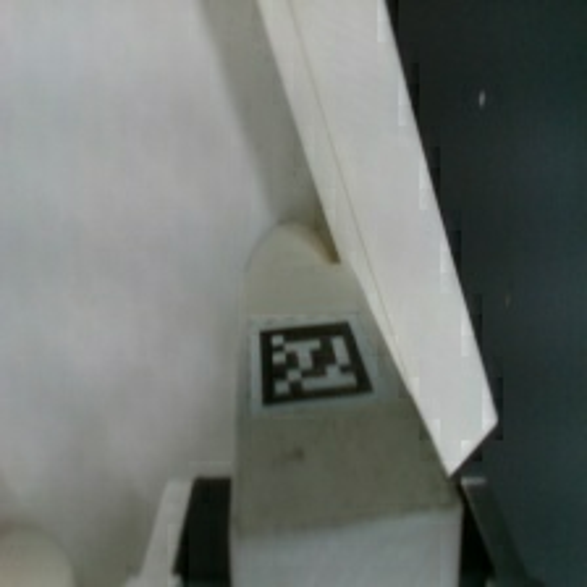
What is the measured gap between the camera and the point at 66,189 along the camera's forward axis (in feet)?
0.42

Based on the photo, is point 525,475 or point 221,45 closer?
point 221,45

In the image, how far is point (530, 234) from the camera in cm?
14.9

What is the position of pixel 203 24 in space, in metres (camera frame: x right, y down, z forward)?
(-0.028, -0.044, 0.124)

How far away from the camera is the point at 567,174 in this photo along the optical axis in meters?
0.15

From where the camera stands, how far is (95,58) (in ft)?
0.40

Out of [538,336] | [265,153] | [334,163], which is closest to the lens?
[334,163]

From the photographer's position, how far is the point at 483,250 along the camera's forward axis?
0.487 feet

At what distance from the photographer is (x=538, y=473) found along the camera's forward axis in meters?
0.17

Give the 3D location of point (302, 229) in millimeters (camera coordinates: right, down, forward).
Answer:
(2, -11, 132)

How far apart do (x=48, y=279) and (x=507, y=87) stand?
6.06 inches

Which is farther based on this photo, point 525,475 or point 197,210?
point 525,475

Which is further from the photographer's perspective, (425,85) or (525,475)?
(525,475)

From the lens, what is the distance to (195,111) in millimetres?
128

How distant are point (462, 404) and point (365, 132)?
5.6 centimetres

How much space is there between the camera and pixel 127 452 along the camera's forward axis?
0.14 m

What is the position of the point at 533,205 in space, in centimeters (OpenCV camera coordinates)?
(8.4, -1.7, 14.8)

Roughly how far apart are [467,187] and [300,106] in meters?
0.07

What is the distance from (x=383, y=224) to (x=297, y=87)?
0.03m

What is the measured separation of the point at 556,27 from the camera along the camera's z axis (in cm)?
13.7

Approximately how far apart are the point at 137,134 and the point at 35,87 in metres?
0.03

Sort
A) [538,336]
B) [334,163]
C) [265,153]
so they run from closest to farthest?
[334,163] < [265,153] < [538,336]

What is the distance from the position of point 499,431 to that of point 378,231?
8.5 cm
